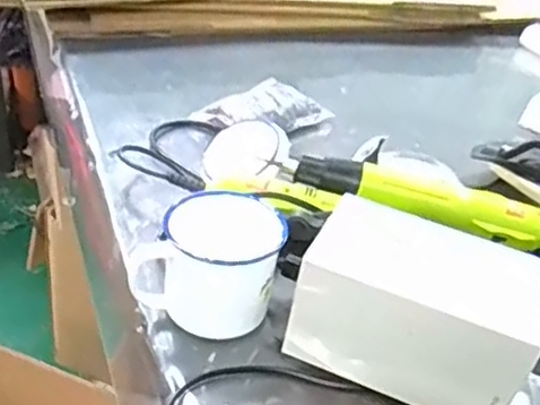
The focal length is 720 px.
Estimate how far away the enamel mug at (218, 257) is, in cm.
54.1
